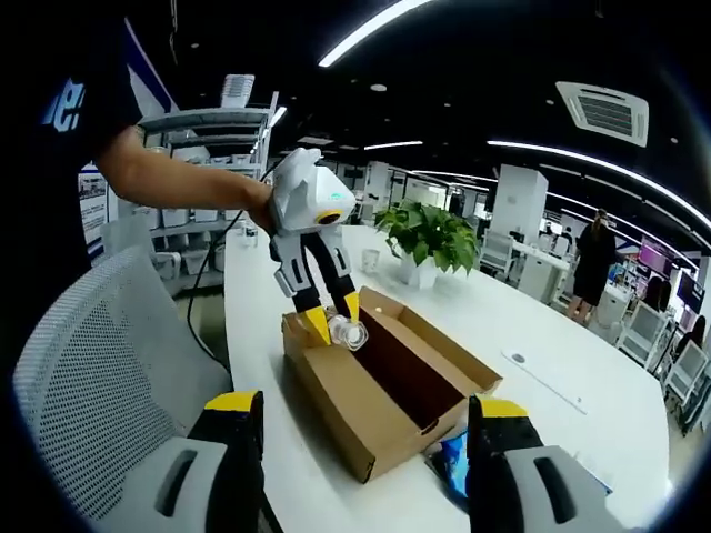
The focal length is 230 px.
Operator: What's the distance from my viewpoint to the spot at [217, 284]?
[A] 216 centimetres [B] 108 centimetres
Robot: A
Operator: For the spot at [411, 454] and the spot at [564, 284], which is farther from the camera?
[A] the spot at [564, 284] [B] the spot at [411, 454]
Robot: A
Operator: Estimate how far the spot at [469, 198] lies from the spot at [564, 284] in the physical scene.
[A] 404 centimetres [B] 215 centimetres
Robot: A
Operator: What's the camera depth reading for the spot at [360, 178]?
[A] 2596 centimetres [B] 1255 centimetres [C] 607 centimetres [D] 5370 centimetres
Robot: C
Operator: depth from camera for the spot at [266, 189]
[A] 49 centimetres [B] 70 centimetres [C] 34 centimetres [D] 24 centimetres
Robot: D
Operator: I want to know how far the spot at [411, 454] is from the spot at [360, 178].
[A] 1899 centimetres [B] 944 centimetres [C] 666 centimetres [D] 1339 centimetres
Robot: C
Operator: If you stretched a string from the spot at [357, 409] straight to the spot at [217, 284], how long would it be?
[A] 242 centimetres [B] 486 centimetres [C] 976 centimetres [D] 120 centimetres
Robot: A
